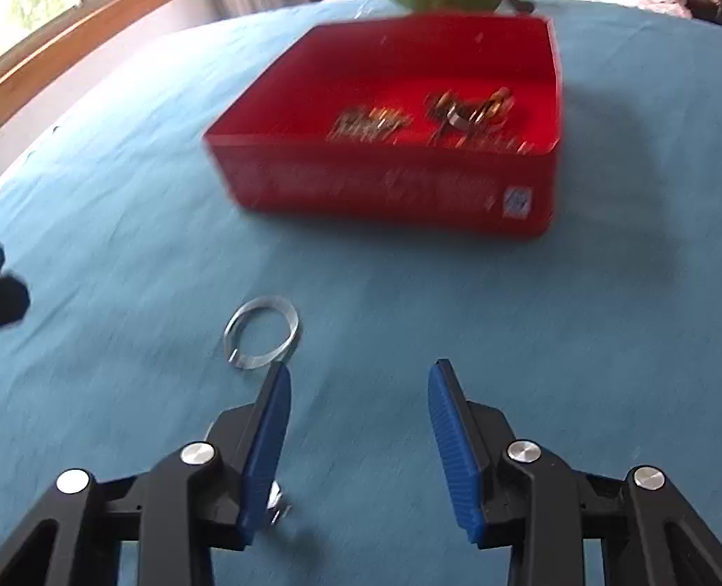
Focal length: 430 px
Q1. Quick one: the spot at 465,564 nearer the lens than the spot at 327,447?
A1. yes

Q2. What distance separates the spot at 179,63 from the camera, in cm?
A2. 65.8 centimetres

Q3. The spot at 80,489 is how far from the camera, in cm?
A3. 6.3 centimetres

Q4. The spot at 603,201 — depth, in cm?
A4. 26.6 centimetres

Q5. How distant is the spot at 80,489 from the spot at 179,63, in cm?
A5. 80.0 centimetres

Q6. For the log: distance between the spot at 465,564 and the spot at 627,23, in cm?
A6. 65.6 centimetres

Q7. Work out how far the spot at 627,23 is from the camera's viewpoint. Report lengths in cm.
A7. 43.3 centimetres

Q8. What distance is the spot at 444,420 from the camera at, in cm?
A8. 9.8 centimetres

